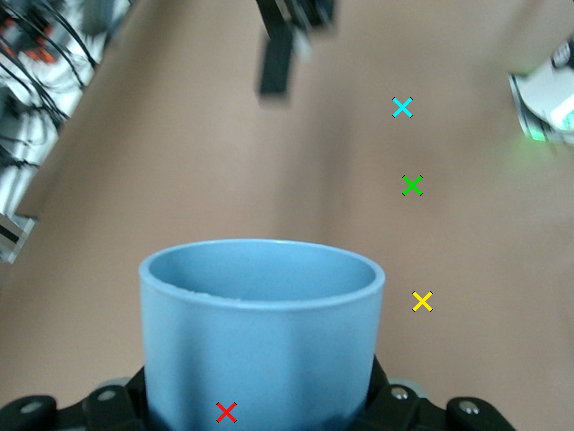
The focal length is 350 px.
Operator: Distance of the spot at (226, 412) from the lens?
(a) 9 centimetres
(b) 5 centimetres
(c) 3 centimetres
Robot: (a) 9 centimetres
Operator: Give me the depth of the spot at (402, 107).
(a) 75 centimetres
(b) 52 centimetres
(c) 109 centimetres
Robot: (a) 75 centimetres
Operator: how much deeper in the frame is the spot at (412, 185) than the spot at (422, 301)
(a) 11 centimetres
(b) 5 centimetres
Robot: (a) 11 centimetres
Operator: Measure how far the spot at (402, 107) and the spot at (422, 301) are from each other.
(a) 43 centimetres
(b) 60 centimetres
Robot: (a) 43 centimetres
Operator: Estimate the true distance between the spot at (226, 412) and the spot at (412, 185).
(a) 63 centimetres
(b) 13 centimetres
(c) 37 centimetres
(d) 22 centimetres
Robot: (a) 63 centimetres
